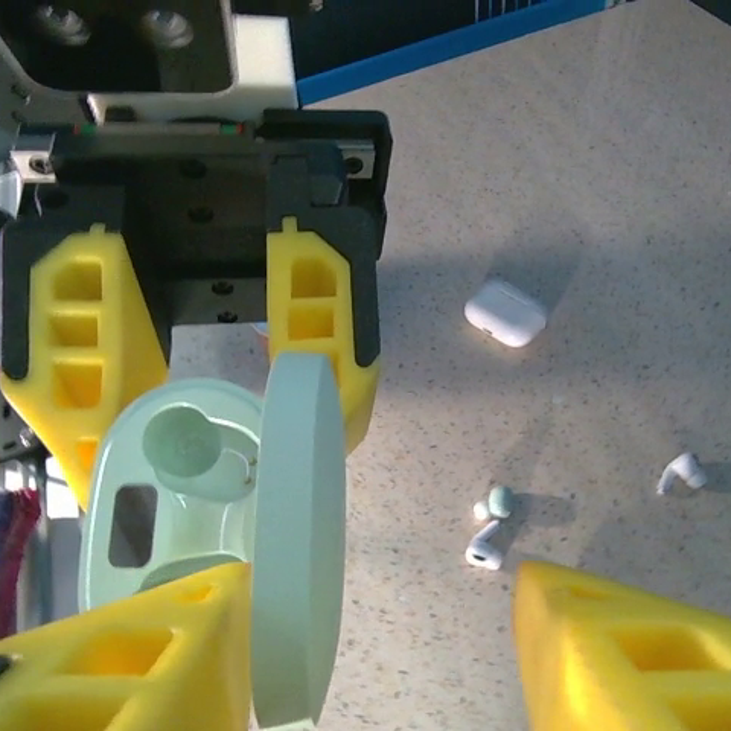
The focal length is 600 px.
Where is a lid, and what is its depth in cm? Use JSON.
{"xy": [300, 509], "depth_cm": 8.2}
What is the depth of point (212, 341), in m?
0.494
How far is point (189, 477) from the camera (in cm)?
11.9
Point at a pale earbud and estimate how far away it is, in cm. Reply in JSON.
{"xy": [686, 468], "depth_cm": 37.3}
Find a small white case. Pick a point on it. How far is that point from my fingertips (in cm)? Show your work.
Where the fingertips would meet: at (387, 593), depth ≈ 9.3 cm
Small white case: at (500, 311), depth ≈ 45.2 cm
Forward = object depth − fingertip depth = 45.2 − 9.3 = 35.9 cm
Right of the fingertips ≈ 9.1 cm
Down from the fingertips ≈ -8.0 cm
Straight-line distance = √(forward² + right² + down²) = √(35.9² + 9.1² + (-8.0)²) = 37.9 cm
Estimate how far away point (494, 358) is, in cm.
45.2
